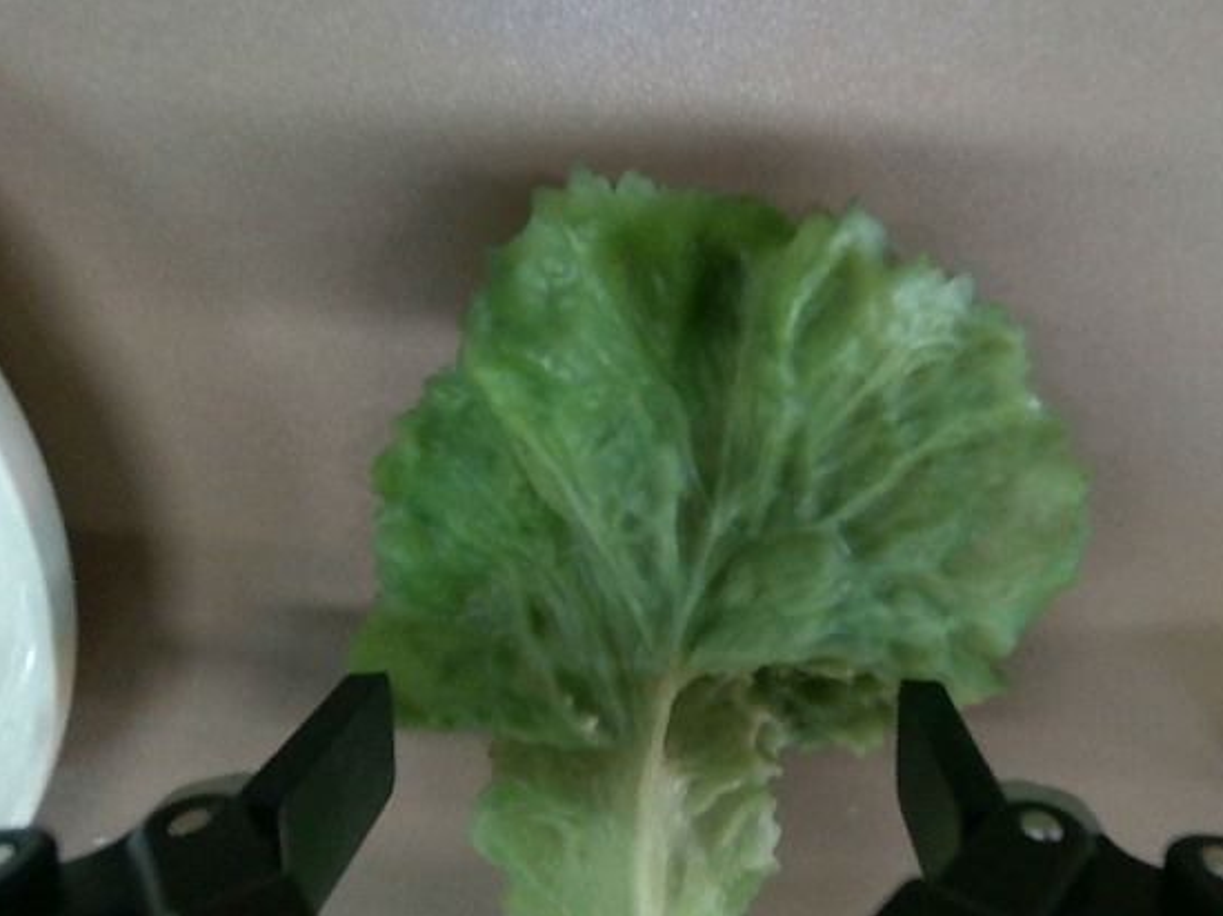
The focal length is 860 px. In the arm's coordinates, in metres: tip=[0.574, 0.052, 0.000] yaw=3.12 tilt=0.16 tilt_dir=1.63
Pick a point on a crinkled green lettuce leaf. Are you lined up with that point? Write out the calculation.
Crinkled green lettuce leaf: at (717, 521)
Where the gripper would land: (653, 701)
Error right in the image ≈ 0.012 m
Error up in the image ≈ 0.041 m
Image right, in the arm's axes = (cos(yaw), sin(yaw)) = (cos(3.12), sin(3.12)) = (-1.000, 0.022)
Image up, in the arm's axes = (-sin(yaw), cos(yaw)) = (-0.022, -1.000)
Move = error right × image right + error up × image up = 0.012 × (-1.000, 0.022) + 0.041 × (-0.022, -1.000) = (-0.013, -0.041) m
New position = tip + move = (0.574, 0.052) + (-0.013, -0.041) = (0.561, 0.011) m
Distance to move = √((-0.013)² + (-0.041)²) = 0.043 m
Lined up (within 0.02 m)? 0.043 ≥ 0.02, so no
